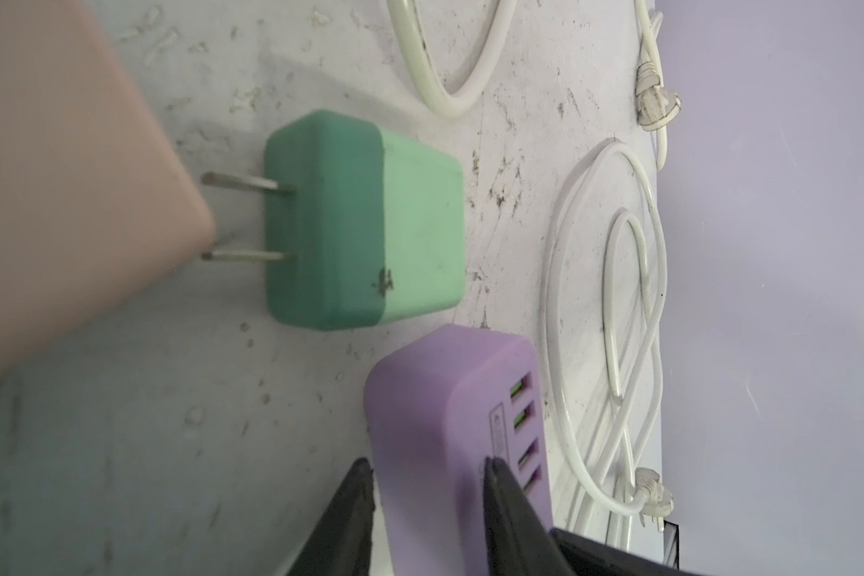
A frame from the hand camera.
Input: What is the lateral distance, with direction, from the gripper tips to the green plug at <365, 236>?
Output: Left by 13mm.
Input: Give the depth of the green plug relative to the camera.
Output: 75mm.
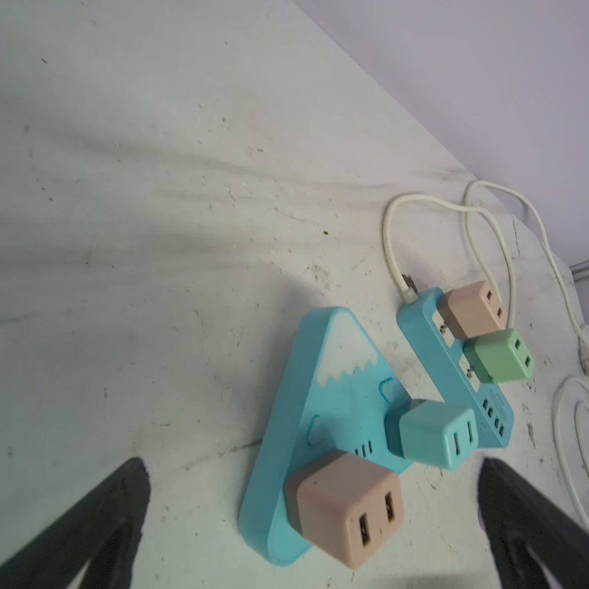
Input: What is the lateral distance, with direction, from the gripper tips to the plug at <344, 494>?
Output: Right by 13mm.
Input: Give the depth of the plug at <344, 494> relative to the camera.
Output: 150mm.
